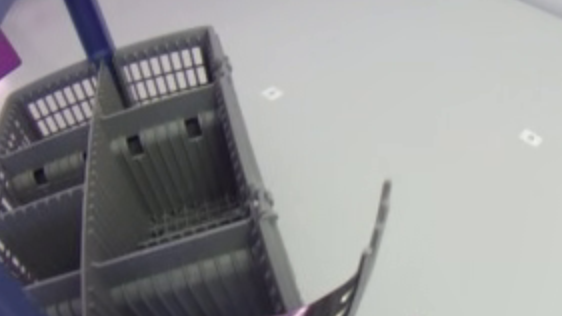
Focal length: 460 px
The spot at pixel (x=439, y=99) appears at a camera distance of 39 cm.
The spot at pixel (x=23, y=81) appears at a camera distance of 54 cm.
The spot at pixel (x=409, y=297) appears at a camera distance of 26 cm.
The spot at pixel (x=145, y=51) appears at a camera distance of 29 cm.
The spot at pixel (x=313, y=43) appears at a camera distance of 48 cm.
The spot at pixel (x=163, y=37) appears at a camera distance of 29 cm.
